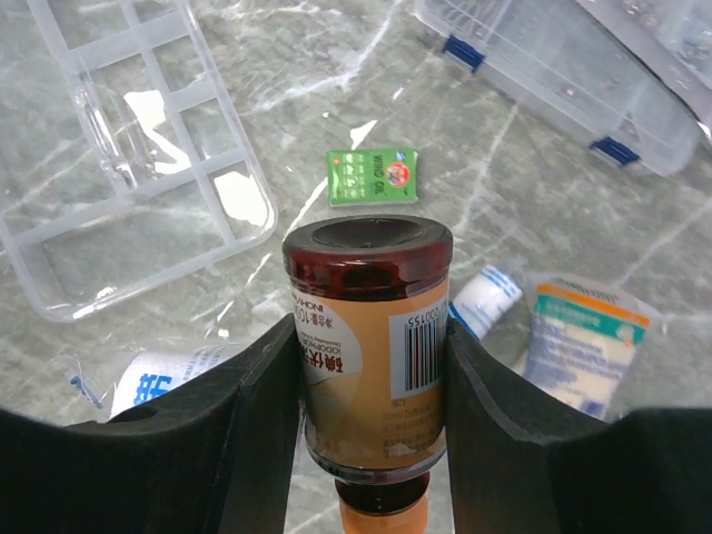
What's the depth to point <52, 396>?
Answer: Measured from the camera, point <52, 396> is 32.7 centimetres away.
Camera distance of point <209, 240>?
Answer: Looking through the camera, point <209, 240> is about 32.8 centimetres away.
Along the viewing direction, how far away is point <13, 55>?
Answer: From where the picture was taken, point <13, 55> is about 32.4 centimetres away.
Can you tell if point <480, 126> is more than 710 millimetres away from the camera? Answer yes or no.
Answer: no
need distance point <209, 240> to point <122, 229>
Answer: Measured in 3D, the distance from point <209, 240> to point <122, 229> is 5.6 centimetres.
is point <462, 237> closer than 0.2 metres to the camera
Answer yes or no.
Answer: no
